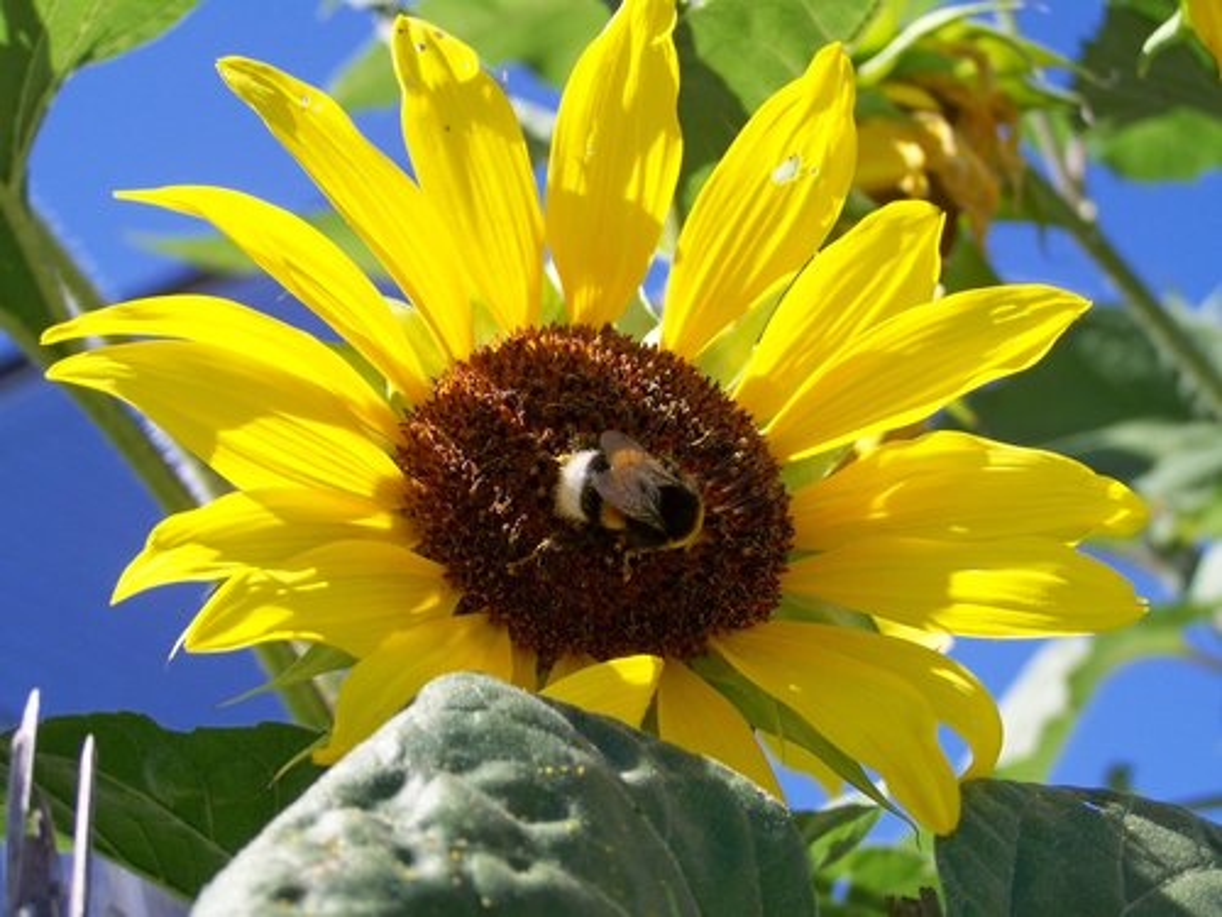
### Is the distance from the camera to the yellow flower @ (944,140) greater than the distance to the bumblebee?
a) No b) Yes
b)

### Distance of the yellow petal @ (971,585) from camera < 8.1 inches?
a) No b) Yes
a)

### Which of the spot at pixel (477,333) and the spot at pixel (32,661) is at the greater distance from the camera?
a) the spot at pixel (477,333) b) the spot at pixel (32,661)
b)

### Does the camera see the sunflower center disc from a shorter distance than the spot at pixel (89,685)?
a) No b) Yes
b)

### Depth reading at the spot at pixel (20,121)?
a) 17.6 inches b) 26.5 inches c) 60.4 inches d) 40.0 inches
a)

